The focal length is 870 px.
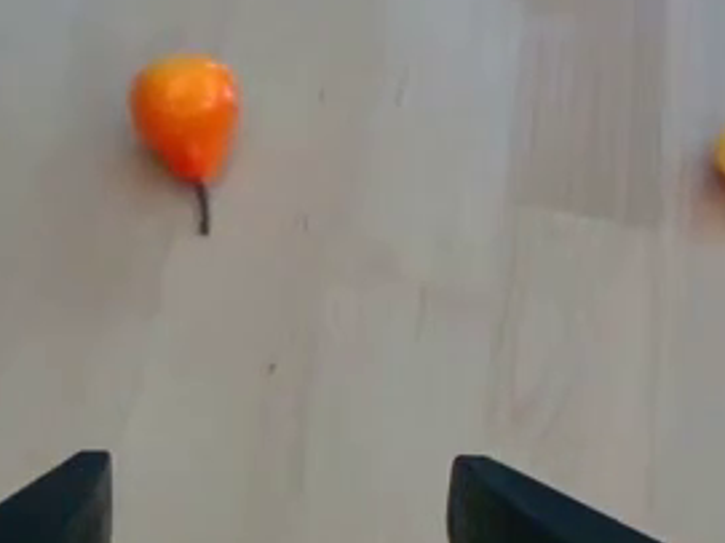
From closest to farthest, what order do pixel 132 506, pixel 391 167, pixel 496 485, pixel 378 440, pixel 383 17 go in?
1. pixel 496 485
2. pixel 132 506
3. pixel 378 440
4. pixel 391 167
5. pixel 383 17

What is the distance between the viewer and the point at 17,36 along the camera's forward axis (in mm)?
274

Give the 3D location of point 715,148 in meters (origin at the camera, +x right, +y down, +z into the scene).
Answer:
(0.104, -0.036, 0.290)

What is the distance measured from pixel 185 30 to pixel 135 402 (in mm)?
129

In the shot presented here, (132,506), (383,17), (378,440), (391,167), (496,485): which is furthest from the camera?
(383,17)

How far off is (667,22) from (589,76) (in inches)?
1.50

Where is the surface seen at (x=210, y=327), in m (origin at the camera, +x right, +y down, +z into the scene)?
(-0.043, 0.016, 0.241)

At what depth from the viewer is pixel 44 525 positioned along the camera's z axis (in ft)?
0.249

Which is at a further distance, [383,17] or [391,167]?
[383,17]

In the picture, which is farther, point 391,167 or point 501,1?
point 501,1

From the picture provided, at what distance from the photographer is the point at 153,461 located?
221 millimetres

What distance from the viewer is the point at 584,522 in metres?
0.089

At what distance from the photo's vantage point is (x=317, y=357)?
243 mm

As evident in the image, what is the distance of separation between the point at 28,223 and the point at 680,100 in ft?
0.693

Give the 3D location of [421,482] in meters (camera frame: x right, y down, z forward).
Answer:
(0.015, 0.056, 0.233)

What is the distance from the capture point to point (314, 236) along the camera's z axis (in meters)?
0.260

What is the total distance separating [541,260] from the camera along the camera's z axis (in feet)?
0.886

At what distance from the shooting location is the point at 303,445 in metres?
0.231

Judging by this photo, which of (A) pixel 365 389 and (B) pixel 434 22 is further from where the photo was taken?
(B) pixel 434 22

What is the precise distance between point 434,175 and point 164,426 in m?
0.114

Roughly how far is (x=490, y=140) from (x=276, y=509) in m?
0.135

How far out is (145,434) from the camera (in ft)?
0.734

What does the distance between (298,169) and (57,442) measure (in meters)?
0.110
